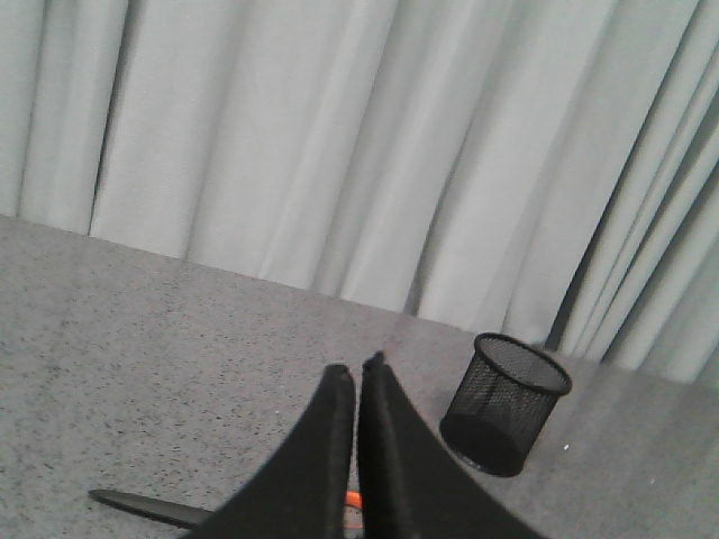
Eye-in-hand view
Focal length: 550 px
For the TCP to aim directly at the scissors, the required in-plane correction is 12 centimetres left and 19 centimetres down.
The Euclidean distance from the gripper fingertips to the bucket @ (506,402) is 39 centimetres.
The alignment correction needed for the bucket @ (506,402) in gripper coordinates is 13 centimetres right and 21 centimetres down.
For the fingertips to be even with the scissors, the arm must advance 16 centimetres.
